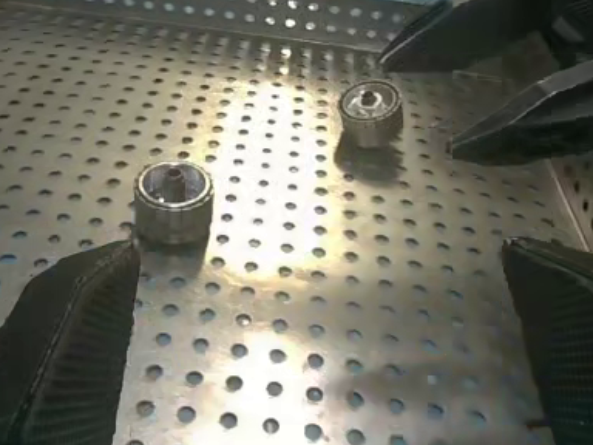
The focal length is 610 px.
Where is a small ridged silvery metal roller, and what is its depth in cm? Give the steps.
Location: (173, 190)
Edges: (173, 163), (173, 243)
Span in pixels = 243 − 163 = 80 px
True span ≈ 3.8 cm
Depth = focal length × true span ÷ span in pixels = 610 × 3.8 ÷ 80 = 29.0 cm
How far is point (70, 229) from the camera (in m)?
0.28
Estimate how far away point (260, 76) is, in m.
0.40
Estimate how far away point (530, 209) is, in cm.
31.5
